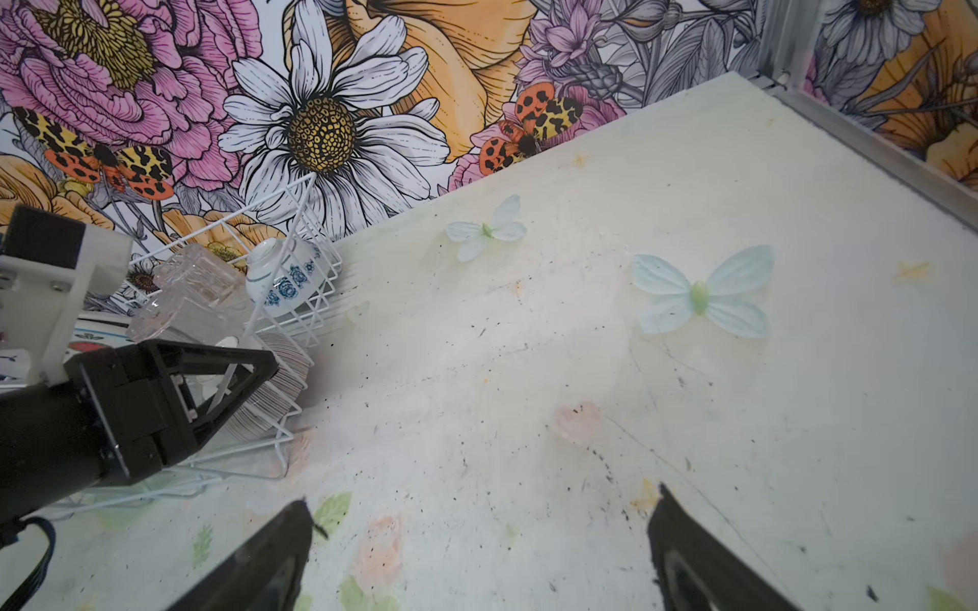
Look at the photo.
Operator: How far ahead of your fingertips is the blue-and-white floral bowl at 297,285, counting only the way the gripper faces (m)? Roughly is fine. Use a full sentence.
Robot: Along the tool axis, the blue-and-white floral bowl at 297,285 sits beyond the tool tip by 0.35 meters.
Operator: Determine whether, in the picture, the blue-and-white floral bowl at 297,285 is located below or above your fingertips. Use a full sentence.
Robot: The blue-and-white floral bowl at 297,285 appears above the fingertips in the picture.
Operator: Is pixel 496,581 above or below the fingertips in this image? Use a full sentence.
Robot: In the image, pixel 496,581 is below the fingertips.
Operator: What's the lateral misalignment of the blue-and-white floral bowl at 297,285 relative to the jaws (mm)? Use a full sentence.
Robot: In the left-right direction, the blue-and-white floral bowl at 297,285 is displaced from the claw by 225 millimeters left.
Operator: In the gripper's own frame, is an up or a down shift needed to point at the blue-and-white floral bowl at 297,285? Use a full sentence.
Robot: In the end effector's frame, the vertical direction toward the blue-and-white floral bowl at 297,285 is down.
